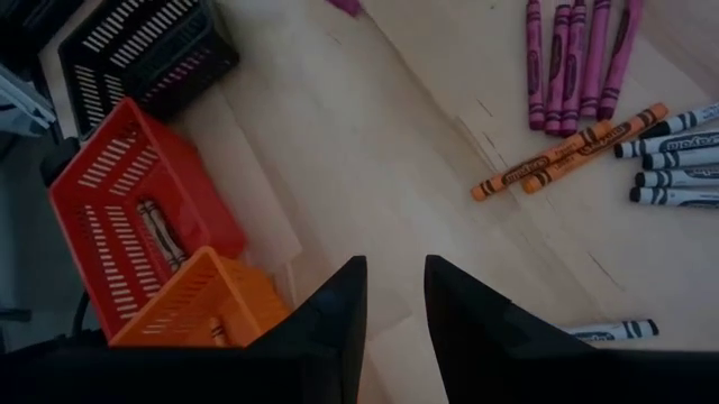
### Does aligning the hand with the magenta crayon at (x=620, y=43) involve moving right? Write 1 for yes and 0 for no.
1

### Does aligning the hand with the red basket at (x=136, y=164) involve moving right? Write 1 for yes and 0 for no.
0

### Does aligning the hand with the orange basket at (x=173, y=314) involve moving right? Write 1 for yes and 0 for no.
0

### Does aligning the hand with the brown-orange crayon stick at (x=653, y=116) involve moving right? Write 1 for yes and 0 for no.
1

### From the fingertips, how far forward (along the gripper axis) is the red basket at (x=136, y=164), in cm? Tell me briefly.
Something like 22.0 centimeters.

### From the tips of the fingers, how far forward along the approach axis is the brown-orange crayon stick at (x=653, y=116), in cm? Tell me briefly.
Looks like 10.6 centimeters.

### For alignment with the brown-orange crayon stick at (x=653, y=116), how much vertical motion in the tool frame does the gripper need, in cm? Tell me briefly.
Around 3.1 centimeters up, I think.

